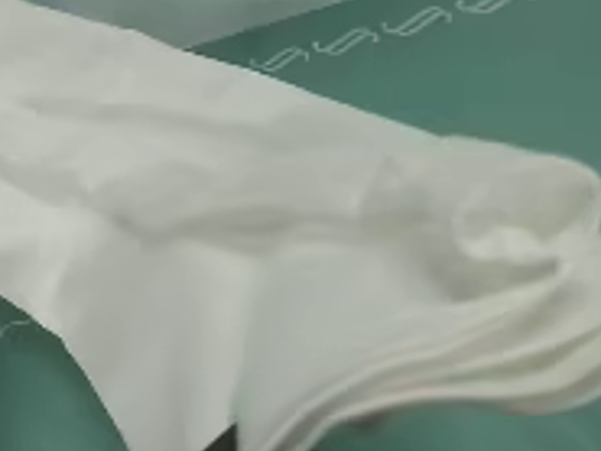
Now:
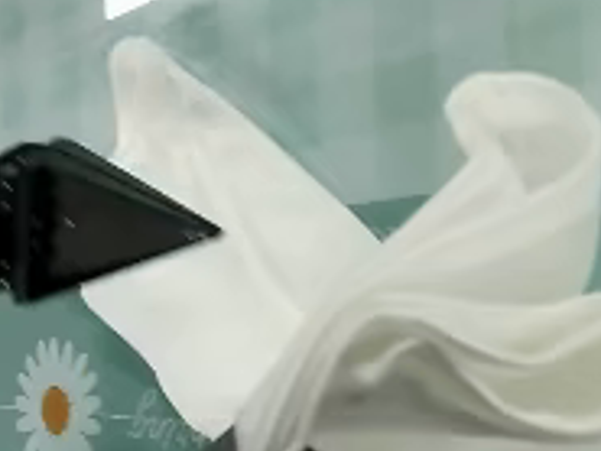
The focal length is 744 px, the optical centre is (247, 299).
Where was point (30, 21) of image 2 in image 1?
out of view
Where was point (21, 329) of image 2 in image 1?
out of view
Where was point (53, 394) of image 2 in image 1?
out of view
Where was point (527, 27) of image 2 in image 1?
out of view
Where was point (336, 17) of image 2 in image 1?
out of view
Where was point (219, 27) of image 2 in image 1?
out of view
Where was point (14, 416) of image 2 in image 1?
out of view
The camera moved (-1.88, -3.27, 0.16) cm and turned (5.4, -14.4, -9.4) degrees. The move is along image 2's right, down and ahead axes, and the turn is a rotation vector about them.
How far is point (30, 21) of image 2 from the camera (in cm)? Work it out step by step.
Same point in image 1: out of view, so can't triangulate
Estimated depth ≈ 67.5 cm
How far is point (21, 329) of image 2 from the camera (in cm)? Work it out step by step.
Same point in image 1: out of view, so can't triangulate
Estimated depth ≈ 66.9 cm
